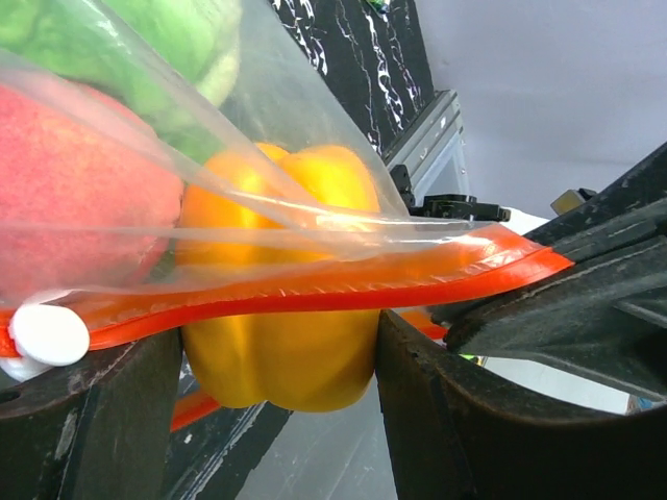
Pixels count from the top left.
The camera is separated from pixel x=288, y=367 by 116 millimeters.
When pixel x=584, y=128 and pixel x=366, y=31 are compared by camera distance, the farther is pixel x=584, y=128.
The z-distance from the camera to pixel x=536, y=408 is 67 millimeters.
